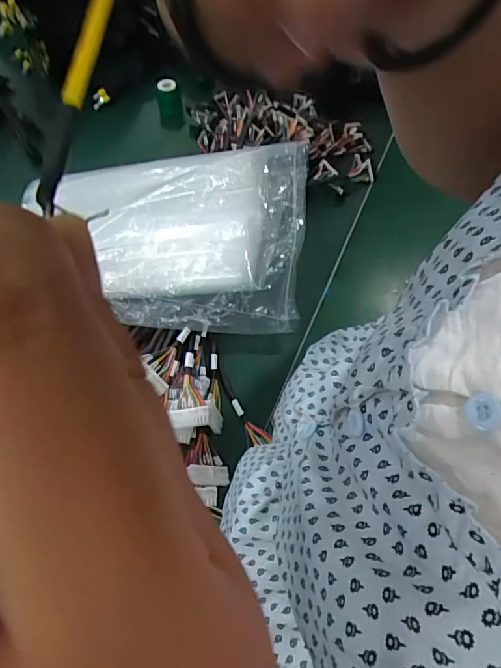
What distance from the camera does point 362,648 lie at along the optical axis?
0.152m

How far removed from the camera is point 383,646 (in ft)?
0.486

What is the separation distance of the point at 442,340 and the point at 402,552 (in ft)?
0.256

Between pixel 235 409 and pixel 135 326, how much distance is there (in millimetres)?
167

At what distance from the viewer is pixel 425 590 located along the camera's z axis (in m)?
0.147

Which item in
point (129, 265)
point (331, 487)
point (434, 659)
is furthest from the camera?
point (129, 265)

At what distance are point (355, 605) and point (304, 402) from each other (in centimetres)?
15.7

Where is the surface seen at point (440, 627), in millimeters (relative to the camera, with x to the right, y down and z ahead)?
(54, 84, 134)

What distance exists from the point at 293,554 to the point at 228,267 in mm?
399

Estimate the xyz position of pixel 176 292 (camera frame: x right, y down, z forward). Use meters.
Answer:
(-0.093, -0.052, 0.586)

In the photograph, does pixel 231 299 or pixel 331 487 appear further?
pixel 231 299

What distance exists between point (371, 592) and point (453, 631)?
3.1 centimetres

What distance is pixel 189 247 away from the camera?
591mm

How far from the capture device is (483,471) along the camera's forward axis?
0.465ft

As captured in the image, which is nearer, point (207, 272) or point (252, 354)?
point (207, 272)

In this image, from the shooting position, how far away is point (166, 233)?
610 mm

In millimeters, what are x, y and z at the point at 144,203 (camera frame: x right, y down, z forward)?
(-143, -176, 636)

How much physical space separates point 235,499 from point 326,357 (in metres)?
0.136

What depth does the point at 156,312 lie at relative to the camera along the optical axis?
60.1cm

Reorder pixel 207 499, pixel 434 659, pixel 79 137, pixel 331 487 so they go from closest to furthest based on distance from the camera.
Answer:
pixel 434 659
pixel 331 487
pixel 207 499
pixel 79 137

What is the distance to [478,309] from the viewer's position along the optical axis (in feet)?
0.562

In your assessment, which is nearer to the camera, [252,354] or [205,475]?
[205,475]

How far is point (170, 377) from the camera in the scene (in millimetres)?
574
